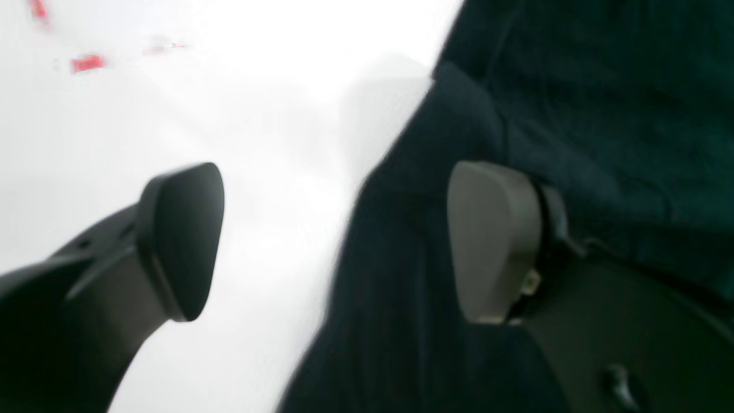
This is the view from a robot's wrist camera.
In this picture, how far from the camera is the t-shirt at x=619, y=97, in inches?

7.3

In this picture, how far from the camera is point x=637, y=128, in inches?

7.3

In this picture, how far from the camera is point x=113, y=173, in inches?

8.5

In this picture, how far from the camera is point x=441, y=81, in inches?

7.4

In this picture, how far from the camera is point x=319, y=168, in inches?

8.0

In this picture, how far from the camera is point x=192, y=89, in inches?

7.9

